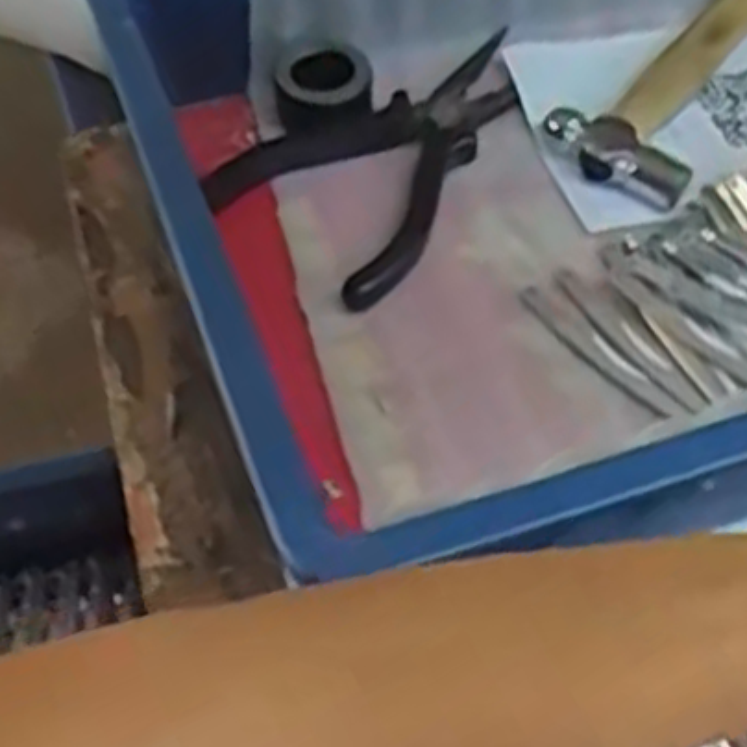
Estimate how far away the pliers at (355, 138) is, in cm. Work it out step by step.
Edges: (200, 182), (504, 37)
Real size across the view: about 13.0 cm
Size in pixels = sqrt((504 - 200)^2 + (182 - 37)^2) = 337 px
Focal length: about 1190 px
Depth = focal length * real size / size in pixels = 1190 * 13.0 / 337 = 45.9 cm
